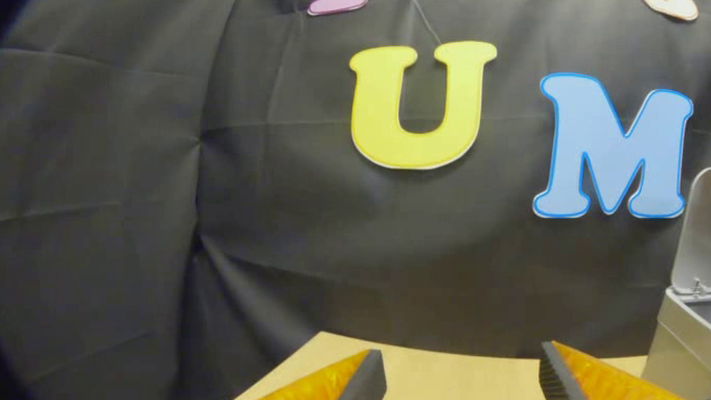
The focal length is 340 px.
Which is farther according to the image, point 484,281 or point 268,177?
point 268,177

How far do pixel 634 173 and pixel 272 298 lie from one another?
103.8 cm

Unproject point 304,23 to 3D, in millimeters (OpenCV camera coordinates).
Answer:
(-196, -597, 893)

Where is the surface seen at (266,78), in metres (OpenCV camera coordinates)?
(-0.292, -0.405, 0.932)

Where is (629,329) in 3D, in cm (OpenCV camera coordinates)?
(65.3, 38.2, 56.3)

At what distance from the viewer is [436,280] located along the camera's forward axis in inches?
29.47

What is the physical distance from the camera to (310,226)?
0.87m

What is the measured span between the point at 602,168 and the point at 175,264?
126.0 cm

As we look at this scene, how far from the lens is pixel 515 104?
670mm

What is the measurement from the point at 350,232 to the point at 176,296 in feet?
2.22

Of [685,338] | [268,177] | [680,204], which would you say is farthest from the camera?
[268,177]

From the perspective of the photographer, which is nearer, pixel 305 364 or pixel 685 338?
pixel 685 338

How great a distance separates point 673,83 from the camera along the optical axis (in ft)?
1.66

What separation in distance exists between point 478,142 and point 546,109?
186mm

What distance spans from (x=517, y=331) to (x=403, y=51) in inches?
33.11

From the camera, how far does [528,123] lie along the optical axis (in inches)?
25.93

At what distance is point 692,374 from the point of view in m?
0.19

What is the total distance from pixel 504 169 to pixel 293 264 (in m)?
0.61

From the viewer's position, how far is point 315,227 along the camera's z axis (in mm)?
865

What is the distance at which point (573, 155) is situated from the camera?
0.62 meters

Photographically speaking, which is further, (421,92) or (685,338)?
(421,92)

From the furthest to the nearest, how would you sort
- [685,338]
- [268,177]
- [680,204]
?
[268,177], [680,204], [685,338]

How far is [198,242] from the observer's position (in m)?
1.05
